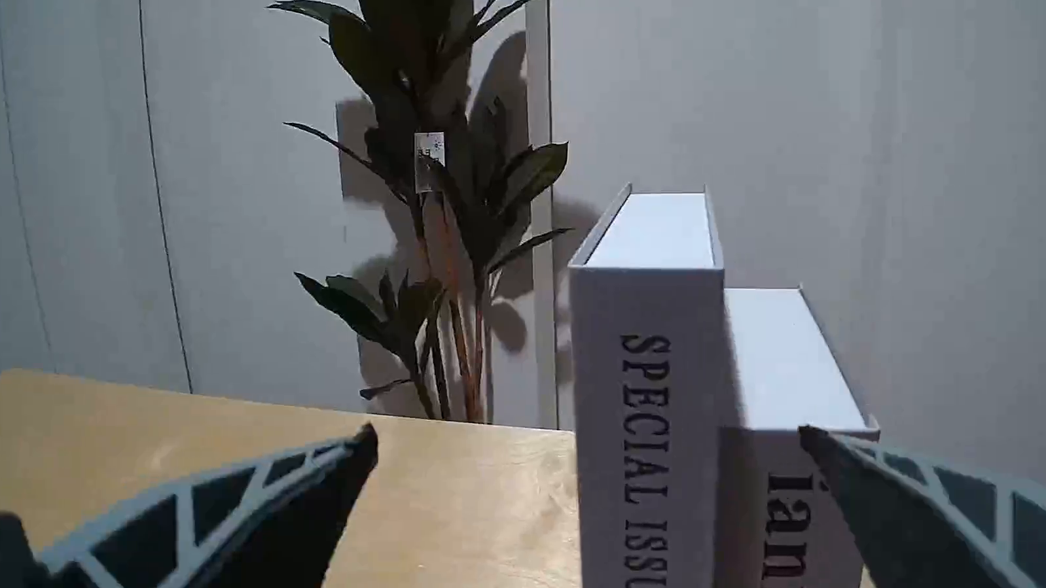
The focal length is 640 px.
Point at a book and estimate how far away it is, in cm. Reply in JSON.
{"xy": [645, 280], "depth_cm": 16.1}
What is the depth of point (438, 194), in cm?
138.9
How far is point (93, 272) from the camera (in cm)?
179.2
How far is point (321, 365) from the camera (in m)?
1.936
